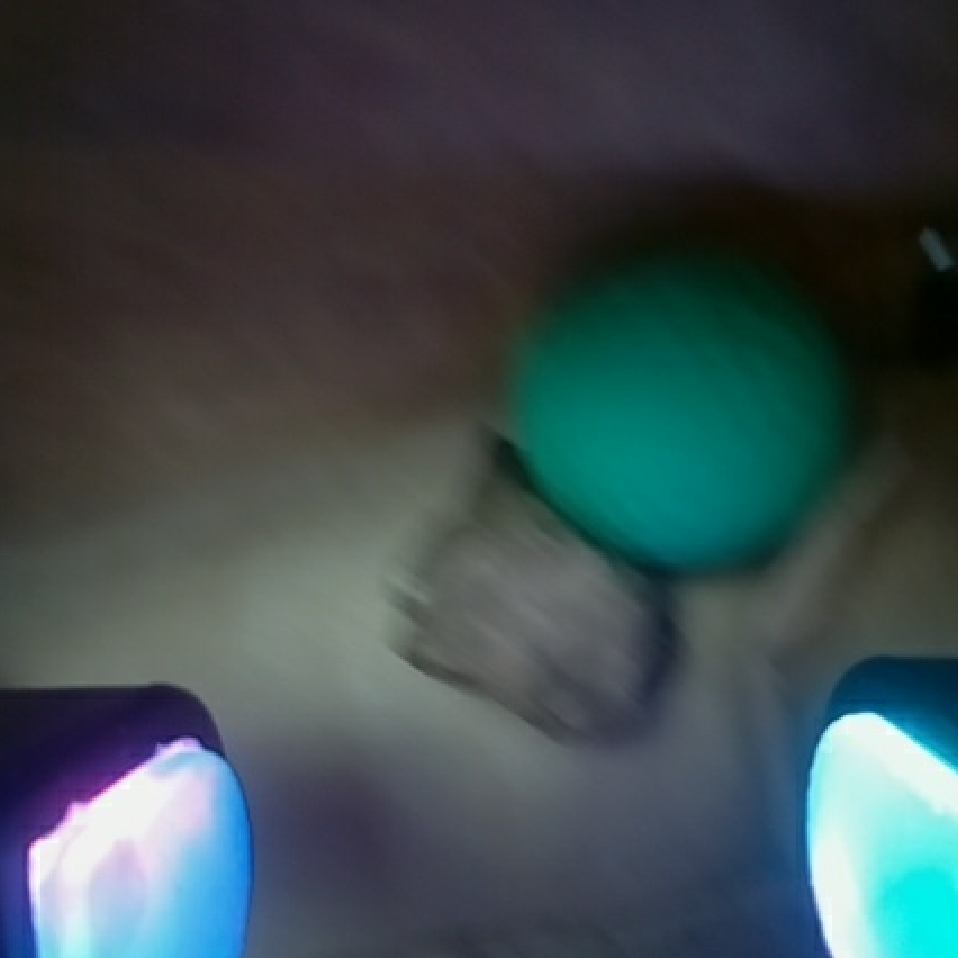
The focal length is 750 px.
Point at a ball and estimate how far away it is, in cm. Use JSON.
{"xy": [684, 387], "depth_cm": 8.7}
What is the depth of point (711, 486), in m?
0.086
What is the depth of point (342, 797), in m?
0.103
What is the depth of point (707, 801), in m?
0.099
